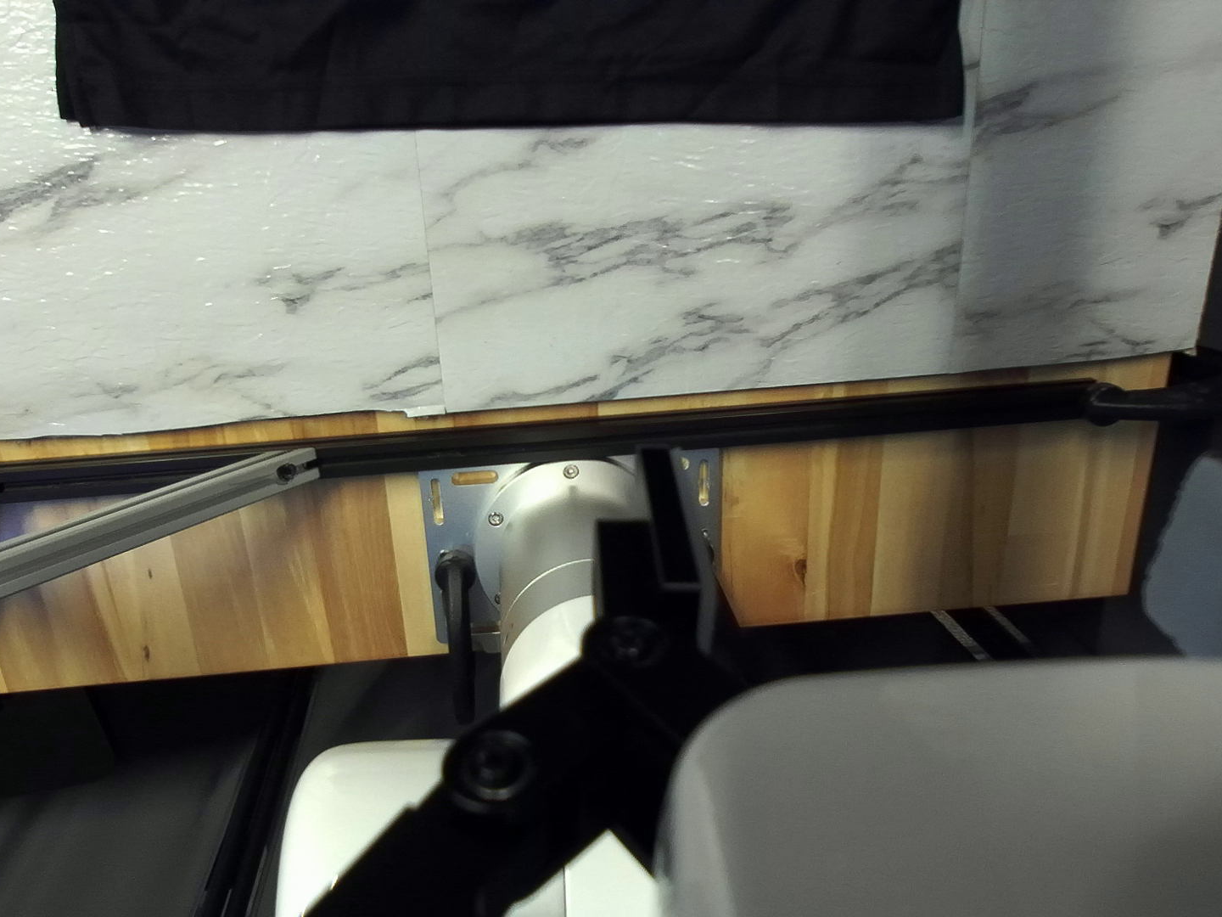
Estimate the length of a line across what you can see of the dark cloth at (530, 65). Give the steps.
True span ≈ 47.1 cm
Edges: (57, 65), (961, 65)
Apparent span = 961 - 57 = 904 px
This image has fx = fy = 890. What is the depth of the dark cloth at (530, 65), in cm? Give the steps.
Depth = focal length * true span / apparent span = 890 * 47.1 / 904 = 46.4 cm
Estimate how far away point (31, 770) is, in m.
0.829
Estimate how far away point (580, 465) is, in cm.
53.5
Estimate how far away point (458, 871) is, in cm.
8.8
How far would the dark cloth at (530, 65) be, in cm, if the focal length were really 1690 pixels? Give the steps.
Depth = focal length * true span / apparent span = 1690 * 47.1 / 904 = 88.1 cm
